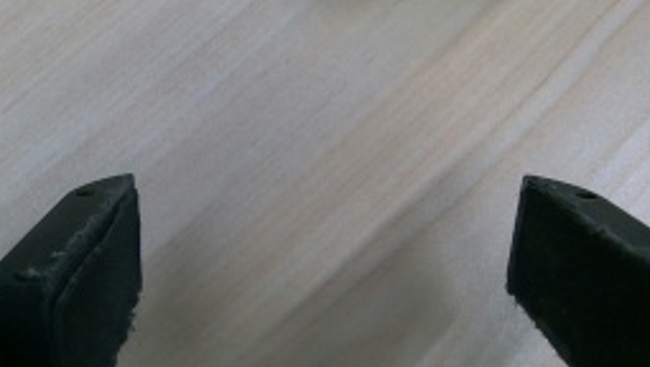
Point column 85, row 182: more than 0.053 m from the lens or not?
Yes
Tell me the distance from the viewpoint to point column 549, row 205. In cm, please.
9.0
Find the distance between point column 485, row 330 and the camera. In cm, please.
12.3
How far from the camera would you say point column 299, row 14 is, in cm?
13.1
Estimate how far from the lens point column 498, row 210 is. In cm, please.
12.8
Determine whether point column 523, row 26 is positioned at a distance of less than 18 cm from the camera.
Yes
